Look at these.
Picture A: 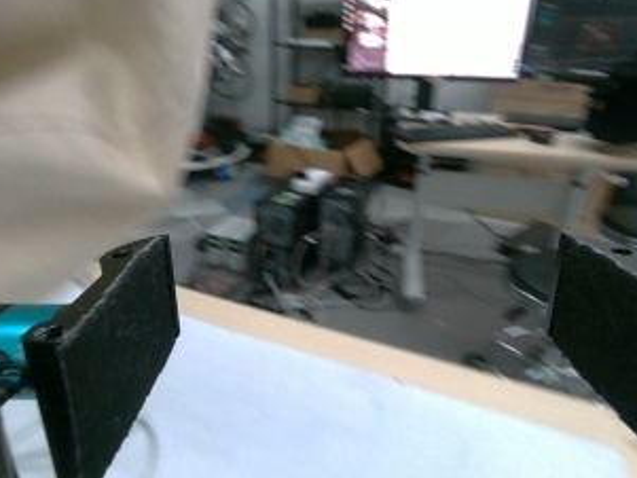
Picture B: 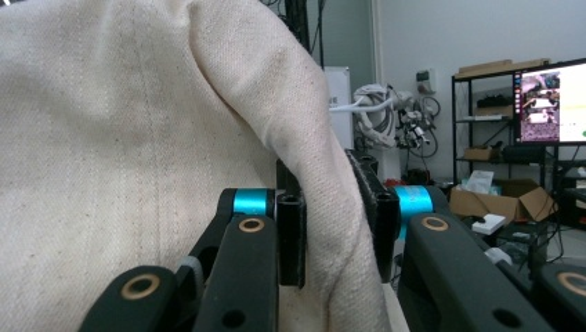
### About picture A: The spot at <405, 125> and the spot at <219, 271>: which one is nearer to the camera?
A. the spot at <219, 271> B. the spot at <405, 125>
B. the spot at <405, 125>

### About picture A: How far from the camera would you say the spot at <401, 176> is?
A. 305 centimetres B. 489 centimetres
A. 305 centimetres

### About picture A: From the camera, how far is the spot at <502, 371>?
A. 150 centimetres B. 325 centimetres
A. 150 centimetres

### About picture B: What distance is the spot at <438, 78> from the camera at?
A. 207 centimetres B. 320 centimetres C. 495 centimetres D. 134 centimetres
B. 320 centimetres

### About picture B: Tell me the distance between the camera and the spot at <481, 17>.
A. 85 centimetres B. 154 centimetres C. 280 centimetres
C. 280 centimetres

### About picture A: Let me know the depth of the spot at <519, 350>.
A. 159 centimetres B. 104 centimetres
A. 159 centimetres

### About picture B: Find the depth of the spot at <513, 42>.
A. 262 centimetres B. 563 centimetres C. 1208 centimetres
A. 262 centimetres

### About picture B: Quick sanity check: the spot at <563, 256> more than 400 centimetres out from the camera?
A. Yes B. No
B. No

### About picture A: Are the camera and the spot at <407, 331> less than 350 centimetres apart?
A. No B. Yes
B. Yes

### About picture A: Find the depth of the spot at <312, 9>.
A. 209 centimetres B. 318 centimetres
B. 318 centimetres

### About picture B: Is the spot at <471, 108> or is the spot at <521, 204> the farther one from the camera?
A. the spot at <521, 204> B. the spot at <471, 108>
B. the spot at <471, 108>

